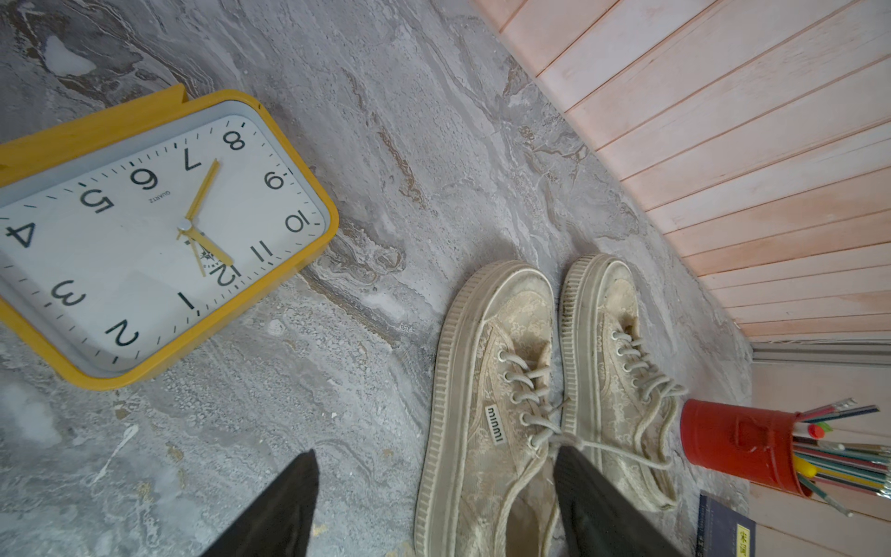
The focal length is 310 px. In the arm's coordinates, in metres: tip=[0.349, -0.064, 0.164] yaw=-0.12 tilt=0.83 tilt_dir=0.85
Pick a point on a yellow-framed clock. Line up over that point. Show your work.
Yellow-framed clock: pixel (144, 242)
Where the gripper would land: (327, 397)
Gap right in the picture ~ -0.102 m
Gap up in the picture ~ 0.082 m
Picture right, in the arm's axes = (cos(yaw), sin(yaw)) = (cos(-0.12), sin(-0.12)) = (0.993, -0.120)
Picture up, in the arm's axes = (-sin(yaw), cos(yaw)) = (0.120, 0.993)
Move = gap right * picture right + gap up * picture up = -0.102 * (0.993, -0.120) + 0.082 * (0.120, 0.993) = (-0.091, 0.094) m
Goal = tip + move = (0.349, -0.064) + (-0.091, 0.094) = (0.258, 0.030) m
Length of the move = sqrt((-0.091)**2 + 0.094**2) = 0.131 m
Lined up to begin with (within 0.02 m)? 0.131 >= 0.02, so no
